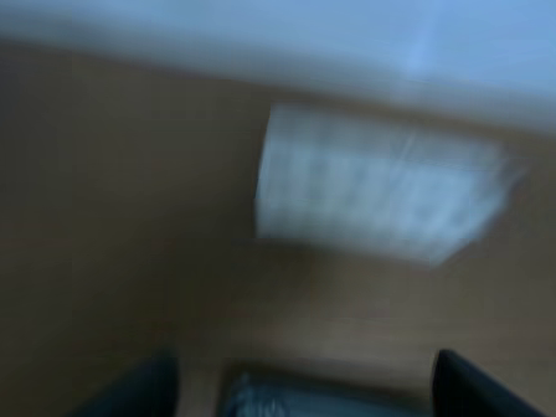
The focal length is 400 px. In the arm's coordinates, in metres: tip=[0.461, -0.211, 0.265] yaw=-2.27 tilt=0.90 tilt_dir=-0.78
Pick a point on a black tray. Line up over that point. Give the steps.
Black tray: at (310, 416)
Going straight down, the gripper lands at: (272, 399)
Error right in the picture ≈ 0.034 m
Error up in the picture ≈ -0.012 m
Picture right, in the arm's axes = (cos(yaw), sin(yaw)) = (cos(-2.27), sin(-2.27)) = (-0.644, -0.765)
Picture up, in the arm's axes = (-sin(yaw), cos(yaw)) = (0.765, -0.644)
Move = error right × picture right + error up × picture up = 0.034 × (-0.644, -0.765) + (-0.012) × (0.765, -0.644) = (-0.031, -0.018) m
Goal = tip + move = (0.461, -0.211) + (-0.031, -0.018) = (0.430, -0.229) m
Length of the move = √((-0.031)² + (-0.018)²) = 0.036 m
Lined up before moving (within 0.02 m)? 0.036 ≥ 0.02, so no
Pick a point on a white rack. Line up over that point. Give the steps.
White rack: at (379, 197)
Going straight down, the gripper lands at: (272, 399)
Error right in the picture ≈ 0.099 m
Error up in the picture ≈ 0.197 m
Picture right, in the arm's axes = (cos(yaw), sin(yaw)) = (cos(-2.27), sin(-2.27)) = (-0.644, -0.765)
Picture up, in the arm's axes = (-sin(yaw), cos(yaw)) = (0.765, -0.644)
Move = error right × picture right + error up × picture up = 0.099 × (-0.644, -0.765) + 0.197 × (0.765, -0.644) = (0.087, -0.203) m
Goal = tip + move = (0.461, -0.211) + (0.087, -0.203) = (0.548, -0.414) m
Length of the move = √(0.087² + (-0.203)²) = 0.221 m
Lined up before moving (within 0.02 m)? 0.221 ≥ 0.02, so no
